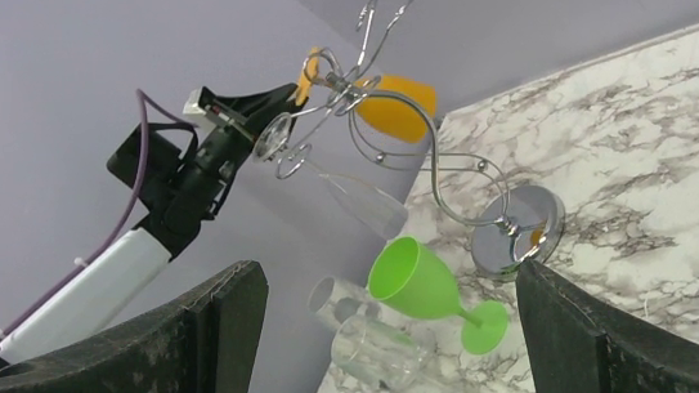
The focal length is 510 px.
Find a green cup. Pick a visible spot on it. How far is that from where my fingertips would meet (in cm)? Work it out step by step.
Where the fingertips would meet: pixel (388, 275), depth ≈ 14.9 cm
Green cup: pixel (411, 278), depth ≈ 54.3 cm
Forward = object depth - fingertip depth = 54.3 - 14.9 = 39.4 cm
Right of the fingertips ≈ 0.9 cm
Down from the fingertips ≈ 5.6 cm
Distance = √(forward² + right² + down²) = √(39.4² + 0.9² + 5.6²) = 39.8 cm
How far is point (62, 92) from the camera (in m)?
0.72
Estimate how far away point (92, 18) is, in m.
0.75
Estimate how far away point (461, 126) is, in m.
1.00
